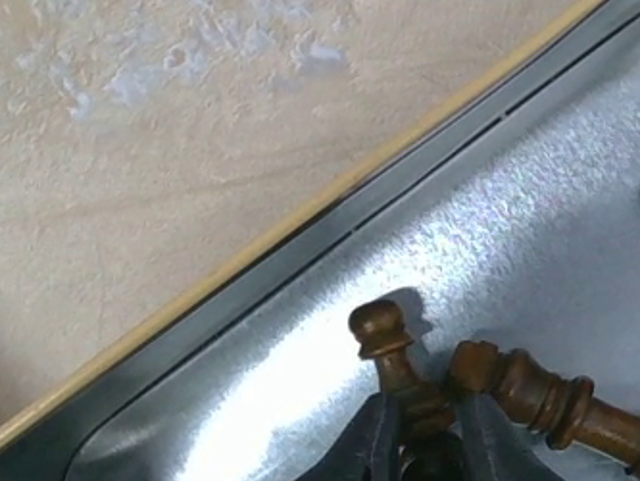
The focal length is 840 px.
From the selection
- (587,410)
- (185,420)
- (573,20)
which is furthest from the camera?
(185,420)

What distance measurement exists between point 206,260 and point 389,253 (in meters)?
0.038

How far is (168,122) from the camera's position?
184 mm

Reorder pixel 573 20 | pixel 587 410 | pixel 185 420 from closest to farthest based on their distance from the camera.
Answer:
pixel 573 20 < pixel 587 410 < pixel 185 420

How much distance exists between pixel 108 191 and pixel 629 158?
108 millimetres

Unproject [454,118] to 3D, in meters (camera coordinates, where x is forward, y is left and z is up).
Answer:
(0.130, -0.021, 0.019)

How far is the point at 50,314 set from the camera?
7.17 inches

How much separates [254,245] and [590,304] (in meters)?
0.078

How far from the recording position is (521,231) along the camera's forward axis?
0.169 meters

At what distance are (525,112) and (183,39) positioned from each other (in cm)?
7.3

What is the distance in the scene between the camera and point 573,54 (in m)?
0.167

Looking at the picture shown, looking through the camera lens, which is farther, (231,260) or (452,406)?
(452,406)

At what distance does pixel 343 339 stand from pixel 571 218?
0.053 meters

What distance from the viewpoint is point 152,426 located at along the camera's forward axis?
17.3 centimetres

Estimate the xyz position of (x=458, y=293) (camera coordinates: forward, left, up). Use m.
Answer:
(0.169, -0.028, -0.011)

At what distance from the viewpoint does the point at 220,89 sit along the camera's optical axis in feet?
0.602

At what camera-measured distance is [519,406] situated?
15.0cm

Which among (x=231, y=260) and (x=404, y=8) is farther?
(x=404, y=8)

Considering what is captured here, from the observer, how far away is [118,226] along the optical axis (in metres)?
0.183

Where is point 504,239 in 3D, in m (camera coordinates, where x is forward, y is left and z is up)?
(0.169, -0.038, 0.000)

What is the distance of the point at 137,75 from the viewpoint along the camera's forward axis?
7.33 inches

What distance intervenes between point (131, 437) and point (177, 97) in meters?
0.071
